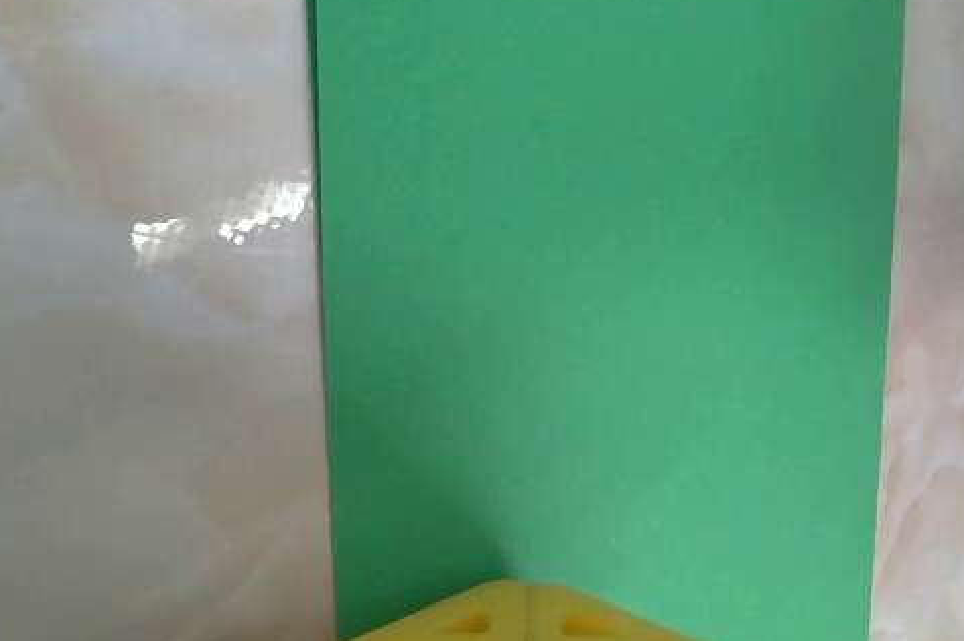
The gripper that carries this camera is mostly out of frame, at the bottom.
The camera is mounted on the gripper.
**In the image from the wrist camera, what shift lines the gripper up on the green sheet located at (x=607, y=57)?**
0.009 metres to the right / 0.060 metres up

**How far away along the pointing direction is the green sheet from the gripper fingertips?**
0.029 metres

